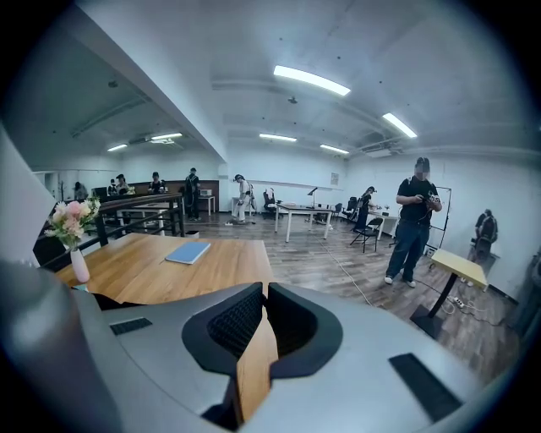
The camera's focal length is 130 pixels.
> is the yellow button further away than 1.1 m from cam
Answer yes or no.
not in frame
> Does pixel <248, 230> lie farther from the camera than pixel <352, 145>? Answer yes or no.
no
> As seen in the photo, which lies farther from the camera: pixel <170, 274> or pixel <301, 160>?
pixel <301, 160>
